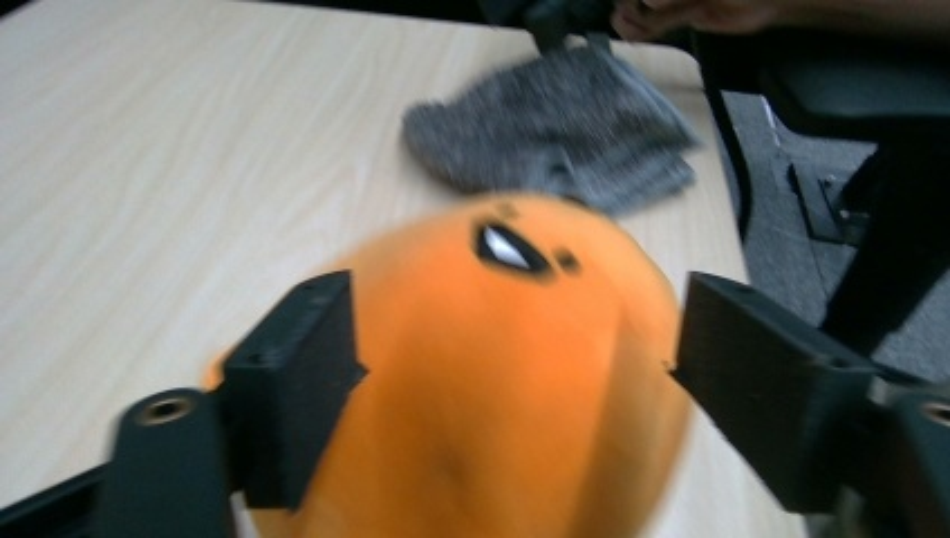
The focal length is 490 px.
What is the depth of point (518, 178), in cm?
25.5
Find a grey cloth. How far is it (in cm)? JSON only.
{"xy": [563, 128], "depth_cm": 27.9}
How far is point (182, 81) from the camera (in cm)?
36.7
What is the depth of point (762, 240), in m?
1.22
